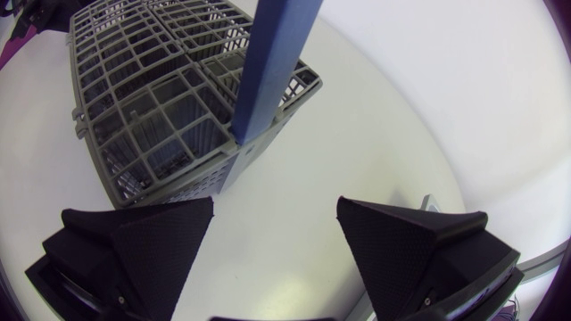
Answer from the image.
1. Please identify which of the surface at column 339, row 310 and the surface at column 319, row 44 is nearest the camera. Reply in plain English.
The surface at column 339, row 310, it seems.
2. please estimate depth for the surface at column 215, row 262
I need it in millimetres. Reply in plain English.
It's 169 millimetres away.
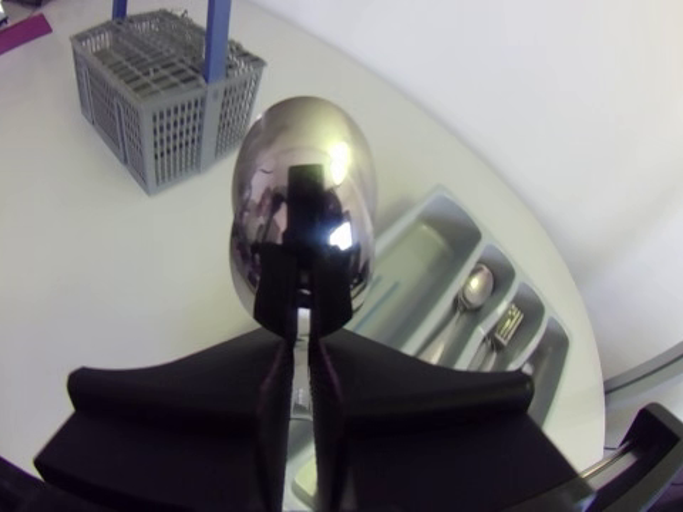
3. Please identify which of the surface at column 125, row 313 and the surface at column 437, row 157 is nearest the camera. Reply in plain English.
The surface at column 125, row 313, it seems.
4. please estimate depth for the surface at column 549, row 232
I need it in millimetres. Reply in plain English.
It's 604 millimetres away.
